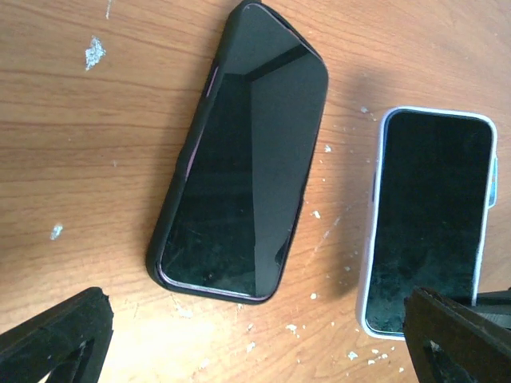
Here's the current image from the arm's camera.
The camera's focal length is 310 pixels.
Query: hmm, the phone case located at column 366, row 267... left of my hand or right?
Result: right
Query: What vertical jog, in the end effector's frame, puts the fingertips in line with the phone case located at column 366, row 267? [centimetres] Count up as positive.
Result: -5.9
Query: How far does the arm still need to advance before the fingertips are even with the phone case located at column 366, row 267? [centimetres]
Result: 9.4
